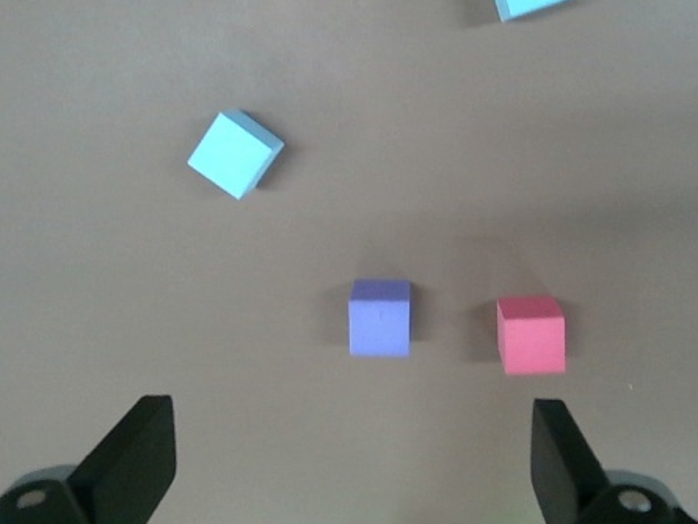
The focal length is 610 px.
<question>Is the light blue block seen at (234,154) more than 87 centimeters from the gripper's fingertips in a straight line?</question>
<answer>no</answer>
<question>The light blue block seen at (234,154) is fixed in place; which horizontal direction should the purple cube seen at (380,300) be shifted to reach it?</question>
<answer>left</answer>
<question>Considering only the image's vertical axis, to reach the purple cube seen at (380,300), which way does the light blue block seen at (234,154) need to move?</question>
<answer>down</answer>
